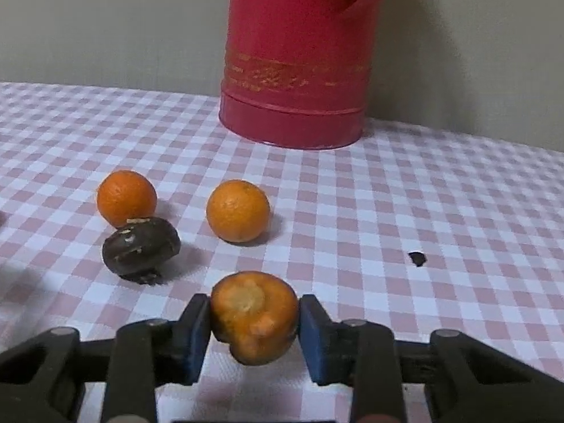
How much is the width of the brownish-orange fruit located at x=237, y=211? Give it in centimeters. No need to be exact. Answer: 4 centimetres
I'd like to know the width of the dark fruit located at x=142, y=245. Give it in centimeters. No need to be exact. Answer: 3 centimetres
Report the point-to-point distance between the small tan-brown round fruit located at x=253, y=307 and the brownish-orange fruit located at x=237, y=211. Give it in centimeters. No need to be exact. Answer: 12 centimetres
